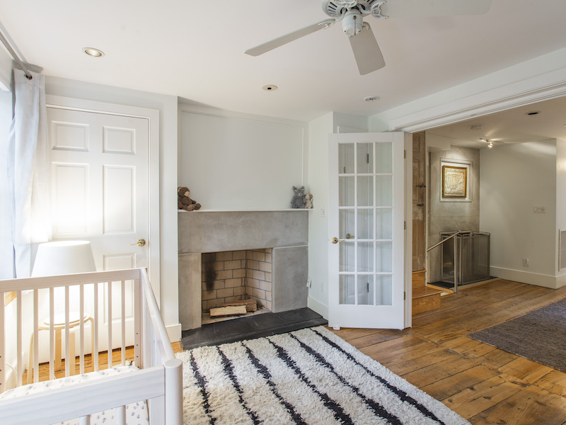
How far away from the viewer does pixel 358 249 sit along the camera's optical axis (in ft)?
10.2

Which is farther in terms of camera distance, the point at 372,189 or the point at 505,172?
the point at 505,172

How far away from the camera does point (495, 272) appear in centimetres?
521

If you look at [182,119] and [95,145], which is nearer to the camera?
[95,145]

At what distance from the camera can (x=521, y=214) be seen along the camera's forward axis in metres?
4.89

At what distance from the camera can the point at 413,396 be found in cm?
194

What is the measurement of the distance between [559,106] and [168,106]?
385 centimetres

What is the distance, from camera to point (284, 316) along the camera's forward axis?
133 inches

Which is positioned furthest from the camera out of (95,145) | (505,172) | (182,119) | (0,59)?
(505,172)

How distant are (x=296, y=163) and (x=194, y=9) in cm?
219

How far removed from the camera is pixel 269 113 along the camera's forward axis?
10.9 feet

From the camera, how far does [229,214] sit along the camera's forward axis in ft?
10.6

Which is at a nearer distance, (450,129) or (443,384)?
(443,384)

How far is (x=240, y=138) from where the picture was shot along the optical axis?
334 cm

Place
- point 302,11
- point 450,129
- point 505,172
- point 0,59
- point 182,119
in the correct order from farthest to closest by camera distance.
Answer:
point 505,172 → point 450,129 → point 182,119 → point 0,59 → point 302,11

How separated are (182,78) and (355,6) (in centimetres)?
160

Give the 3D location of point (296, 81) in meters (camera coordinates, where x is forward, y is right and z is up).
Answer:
(2.42, 0.11, 1.04)

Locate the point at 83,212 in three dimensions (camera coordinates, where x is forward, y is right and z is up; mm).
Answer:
(2536, -1608, -3)

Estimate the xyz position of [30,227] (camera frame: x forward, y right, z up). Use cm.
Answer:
(226, -180, -10)

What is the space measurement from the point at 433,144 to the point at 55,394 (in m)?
4.91

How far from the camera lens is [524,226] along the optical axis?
486 cm

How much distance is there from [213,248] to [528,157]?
5083 mm

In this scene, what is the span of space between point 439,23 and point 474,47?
0.42m
